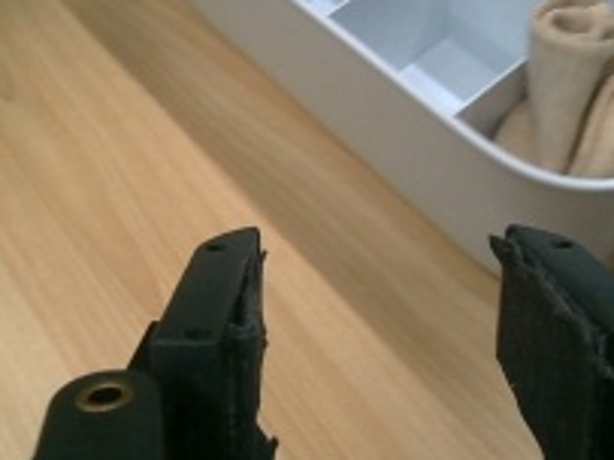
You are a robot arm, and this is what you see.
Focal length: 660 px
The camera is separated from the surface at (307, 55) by 0.232 m.
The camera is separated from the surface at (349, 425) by 0.221 m.
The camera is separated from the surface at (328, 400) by 0.226 m.
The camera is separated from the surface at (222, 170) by 0.277 m.
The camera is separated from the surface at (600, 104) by 0.192 m.
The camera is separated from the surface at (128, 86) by 0.307 m.
